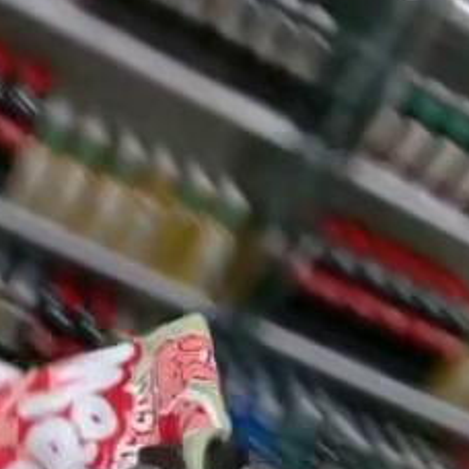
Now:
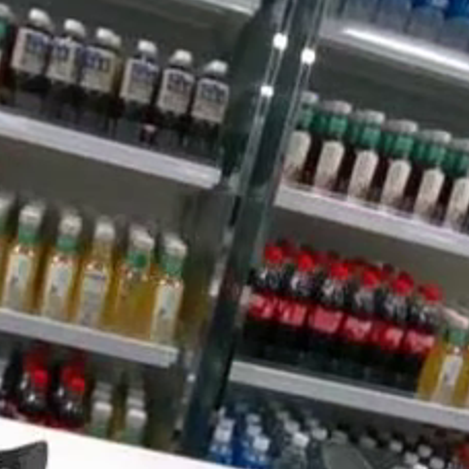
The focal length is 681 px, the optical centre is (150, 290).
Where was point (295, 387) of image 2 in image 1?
[314, 358]
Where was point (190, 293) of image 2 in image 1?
[242, 247]
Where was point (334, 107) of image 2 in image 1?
[429, 87]
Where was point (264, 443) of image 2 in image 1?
[273, 406]
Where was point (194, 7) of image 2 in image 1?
out of view
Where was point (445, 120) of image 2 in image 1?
out of view
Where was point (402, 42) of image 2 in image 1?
out of view
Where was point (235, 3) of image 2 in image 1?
out of view
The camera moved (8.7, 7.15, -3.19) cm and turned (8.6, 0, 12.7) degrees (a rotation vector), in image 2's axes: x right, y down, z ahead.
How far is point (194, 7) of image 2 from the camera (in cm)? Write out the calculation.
Same point in image 1: out of view, so can't triangulate
Estimated depth ≈ 135.7 cm
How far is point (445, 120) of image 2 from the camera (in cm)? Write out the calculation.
Same point in image 1: out of view, so can't triangulate
Estimated depth ≈ 162.4 cm
